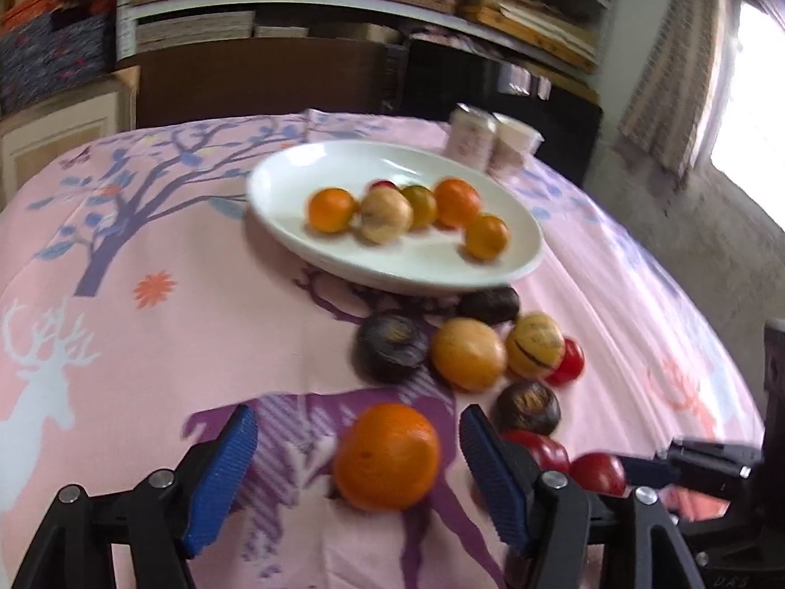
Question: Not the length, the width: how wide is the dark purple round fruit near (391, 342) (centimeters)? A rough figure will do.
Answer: Somewhere near 4 centimeters.

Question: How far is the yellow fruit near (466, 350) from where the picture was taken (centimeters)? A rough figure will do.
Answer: I'd say 17 centimeters.

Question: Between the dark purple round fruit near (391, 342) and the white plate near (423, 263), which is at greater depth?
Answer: The white plate is the farther one.

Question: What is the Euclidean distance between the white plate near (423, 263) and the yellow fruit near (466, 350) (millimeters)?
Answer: They're about 95 millimeters apart.

